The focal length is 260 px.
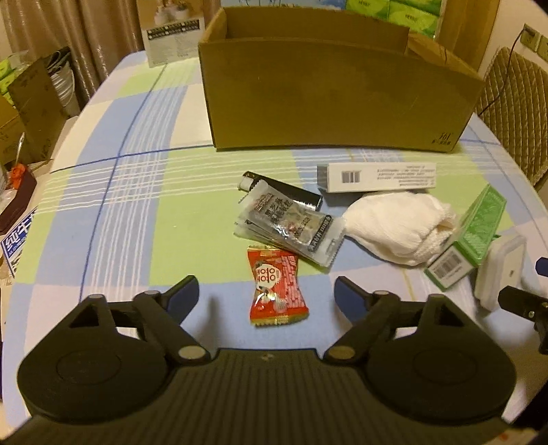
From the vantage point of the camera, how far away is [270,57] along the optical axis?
19.3cm

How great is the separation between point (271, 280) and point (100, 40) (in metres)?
1.607

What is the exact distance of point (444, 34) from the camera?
20.64 inches

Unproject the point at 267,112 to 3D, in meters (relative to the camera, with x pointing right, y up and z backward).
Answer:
(0.000, 0.108, -0.246)

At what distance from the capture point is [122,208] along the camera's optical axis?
9.31 inches

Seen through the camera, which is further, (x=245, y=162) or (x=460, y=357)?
(x=245, y=162)

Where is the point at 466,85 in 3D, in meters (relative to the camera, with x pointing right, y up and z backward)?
(0.235, 0.157, -0.200)

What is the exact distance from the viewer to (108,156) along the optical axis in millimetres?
283

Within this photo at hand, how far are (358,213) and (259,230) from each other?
0.085 metres

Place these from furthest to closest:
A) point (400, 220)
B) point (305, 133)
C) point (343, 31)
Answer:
point (343, 31)
point (305, 133)
point (400, 220)

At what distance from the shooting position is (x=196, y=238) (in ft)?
0.718

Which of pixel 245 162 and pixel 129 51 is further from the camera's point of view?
pixel 129 51

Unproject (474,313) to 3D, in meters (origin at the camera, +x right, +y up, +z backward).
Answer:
(0.197, -0.091, -0.171)

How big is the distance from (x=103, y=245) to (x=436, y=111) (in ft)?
1.300

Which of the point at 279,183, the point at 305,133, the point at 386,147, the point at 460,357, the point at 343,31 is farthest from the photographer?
the point at 343,31

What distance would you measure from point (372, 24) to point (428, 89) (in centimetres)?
21.2

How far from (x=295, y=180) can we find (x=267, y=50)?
0.133 metres

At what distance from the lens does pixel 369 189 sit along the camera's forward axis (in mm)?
221

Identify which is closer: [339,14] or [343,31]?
[339,14]

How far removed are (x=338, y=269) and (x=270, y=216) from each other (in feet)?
0.236

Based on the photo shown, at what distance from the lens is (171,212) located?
0.235 metres

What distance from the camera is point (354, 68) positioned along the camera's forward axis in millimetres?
201

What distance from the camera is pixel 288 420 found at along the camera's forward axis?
3.9 centimetres
